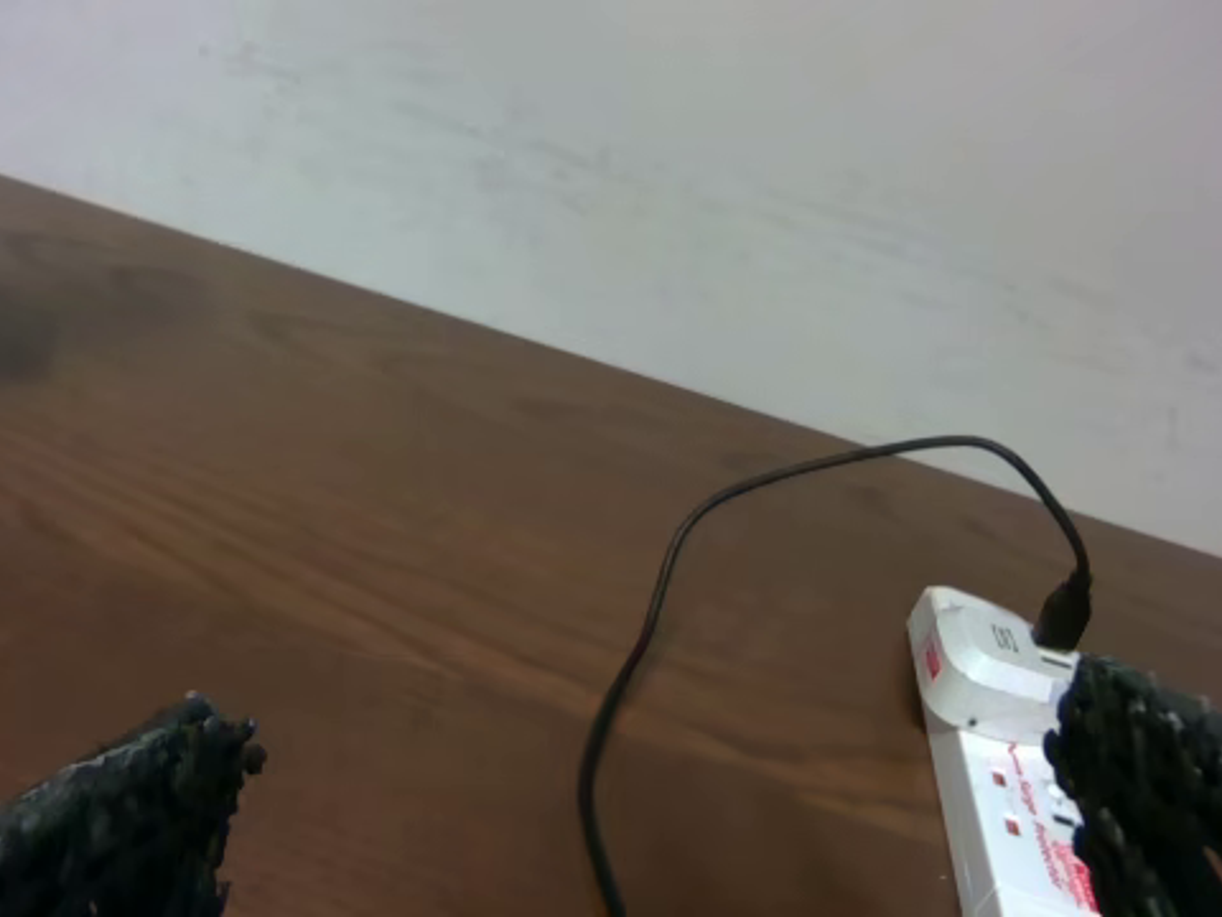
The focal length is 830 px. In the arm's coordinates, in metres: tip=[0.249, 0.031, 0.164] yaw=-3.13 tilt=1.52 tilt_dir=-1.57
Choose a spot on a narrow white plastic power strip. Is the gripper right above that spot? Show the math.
Narrow white plastic power strip: pixel (991, 678)
Where the gripper would land: below the image
Offset right in the image ≈ 0.174 m
Offset up in the image ≈ 0.175 m
Image right, in the arm's axes = (cos(yaw), sin(yaw)) = (cos(-3.13), sin(-3.13)) = (-1.000, -0.012)
Image up, in the arm's axes = (-sin(yaw), cos(yaw)) = (0.012, -1.000)
Move = offset right × image right + offset up × image up = 0.174 × (-1.000, -0.012) + 0.175 × (0.012, -1.000) = (-0.172, -0.177) m
Target = tip + move = (0.249, 0.031) + (-0.172, -0.177) = (0.077, -0.146) m
Length of the move = √((-0.172)² + (-0.177)²) = 0.247 m
Lined up (within 0.02 m)? 0.247 ≥ 0.02, so no
